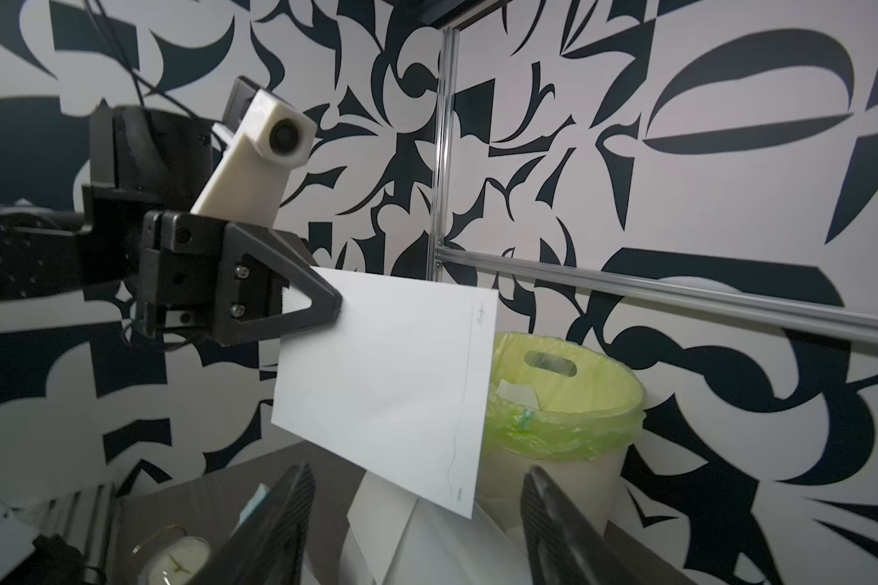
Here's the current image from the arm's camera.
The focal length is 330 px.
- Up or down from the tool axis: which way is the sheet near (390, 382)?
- down
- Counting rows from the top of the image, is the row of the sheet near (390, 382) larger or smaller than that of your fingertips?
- smaller
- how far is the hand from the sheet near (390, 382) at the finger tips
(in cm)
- 7.1 centimetres
